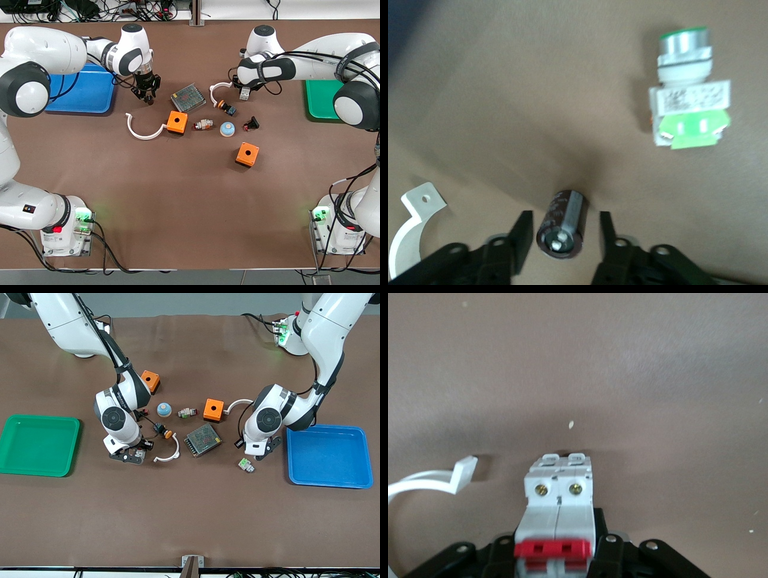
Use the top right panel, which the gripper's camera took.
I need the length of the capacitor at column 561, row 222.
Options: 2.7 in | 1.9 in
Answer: 1.9 in
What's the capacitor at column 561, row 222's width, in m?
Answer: 0.027 m.
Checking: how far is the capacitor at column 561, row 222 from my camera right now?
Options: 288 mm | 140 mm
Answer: 140 mm
